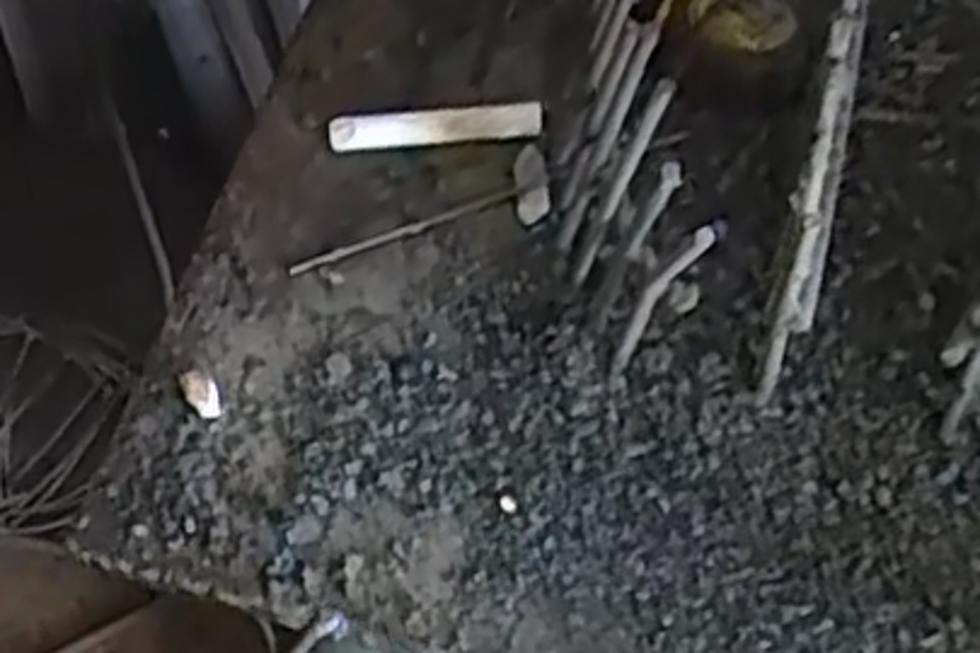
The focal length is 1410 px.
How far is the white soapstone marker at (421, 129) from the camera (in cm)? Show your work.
Opposite edges: (326, 137), (542, 119)
Actual size parallel to the image plane: about 8.1 cm
Size in pixels = sqrt((542 - 326)^2 + (137 - 119)^2) = 217 px
Distance from the camera = focal length * actual size / size in pixels = 1410 * 8.1 / 217 = 52.6 cm
